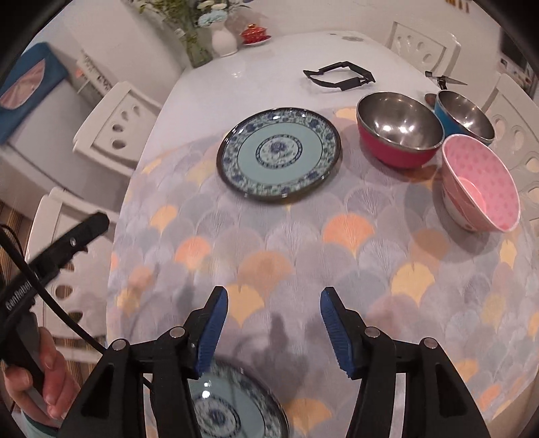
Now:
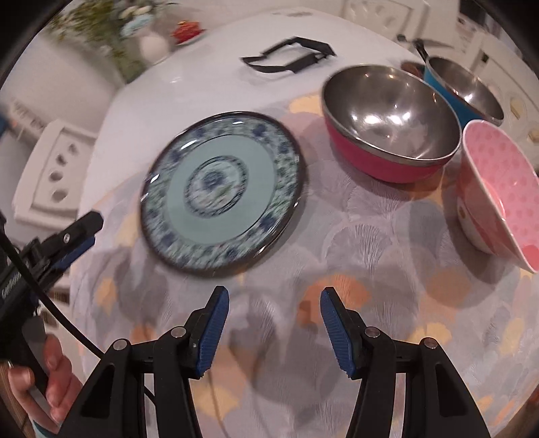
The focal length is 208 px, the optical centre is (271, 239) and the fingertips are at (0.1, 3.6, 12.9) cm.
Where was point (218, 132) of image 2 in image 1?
[284, 119]
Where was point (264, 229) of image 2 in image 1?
[310, 179]
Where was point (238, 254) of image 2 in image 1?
[291, 190]
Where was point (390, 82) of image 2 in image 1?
[401, 105]
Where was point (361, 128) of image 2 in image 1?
[380, 132]
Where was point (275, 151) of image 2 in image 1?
[323, 137]
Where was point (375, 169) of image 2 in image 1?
[385, 155]
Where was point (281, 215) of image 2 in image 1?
[322, 173]
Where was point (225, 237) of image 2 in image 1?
[282, 181]
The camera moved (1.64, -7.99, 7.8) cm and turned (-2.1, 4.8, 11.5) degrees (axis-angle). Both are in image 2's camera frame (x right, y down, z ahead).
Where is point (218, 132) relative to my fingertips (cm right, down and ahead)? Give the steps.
In image 1: (284, 119)
Lens distortion: too large to triangulate
Estimated depth ≈ 20.3 cm
Right of the camera ≈ -5.8 cm
Down from the camera ≈ -11.8 cm
Offset = (right, down, depth) - fingertips = (-5.8, -11.8, 20.3) - (0.1, 3.6, 12.9) = (-5.9, -15.4, 7.4) cm
Is that point where the fingertips would close? no
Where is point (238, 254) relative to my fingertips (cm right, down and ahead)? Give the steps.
In image 1: (291, 190)
Lens distortion: small
Without the rotation = (291, 190) rotated by (2.1, -4.8, -11.5) degrees = (263, 181)
Disparity in y = 181 - 254 = -73 px
Pixels from centre = 181 - 239 = -58 px
Depth = (focal length · move down - pixels from centre · move ahead) / disparity = (208 · (-7.99) - (-58) · 7.8) / (-73) = (-1661.92 - (-452.4)) / (-73) = -1209.52 / (-73) = 16.6 cm
Right of the camera = (x - centre x) · depth / focal length = (238 - 271) · 16.6 / 208 = -2.6 cm
Down from the camera = (y - centre y) · depth / focal length = (254 - 239) · 16.6 / 208 = 1.2 cm
Offset = (right, down, depth) - fingertips = (-2.6, 1.2, 16.6) - (0.1, 3.6, 12.9) = (-2.7, -2.4, 3.7) cm
Is that point where the fingertips would close? no
